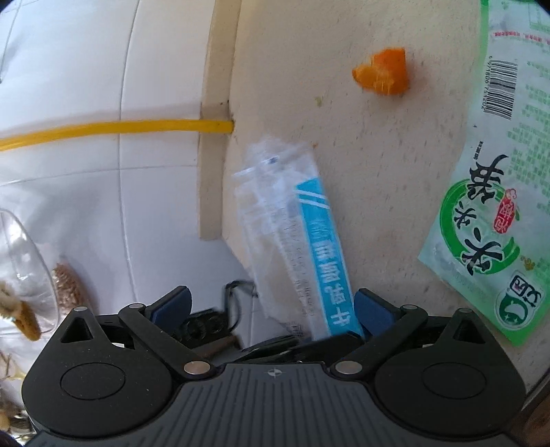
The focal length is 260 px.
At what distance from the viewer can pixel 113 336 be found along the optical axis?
0.073 metres

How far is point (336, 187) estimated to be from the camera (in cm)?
18.0

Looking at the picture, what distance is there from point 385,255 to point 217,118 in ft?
1.136

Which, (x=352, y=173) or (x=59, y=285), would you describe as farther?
(x=59, y=285)

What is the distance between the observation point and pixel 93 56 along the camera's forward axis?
9.84 inches

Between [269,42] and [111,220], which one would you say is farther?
[111,220]

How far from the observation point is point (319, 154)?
0.633 feet

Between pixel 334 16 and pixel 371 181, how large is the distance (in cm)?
14.3

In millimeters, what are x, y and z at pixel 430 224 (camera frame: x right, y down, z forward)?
(79, -5, 116)

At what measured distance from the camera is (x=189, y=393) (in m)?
0.047

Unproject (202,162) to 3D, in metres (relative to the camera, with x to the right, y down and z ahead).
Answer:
(-0.119, -0.117, 0.396)

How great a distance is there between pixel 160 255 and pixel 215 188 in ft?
0.518

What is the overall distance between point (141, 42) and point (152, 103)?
0.373ft

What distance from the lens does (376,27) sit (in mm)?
118

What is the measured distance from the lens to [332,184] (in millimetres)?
183

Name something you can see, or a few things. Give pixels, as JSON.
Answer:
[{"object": "blue strip", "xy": [312, 239]}]

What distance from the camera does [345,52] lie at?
148 mm

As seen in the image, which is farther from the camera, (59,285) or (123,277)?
(123,277)
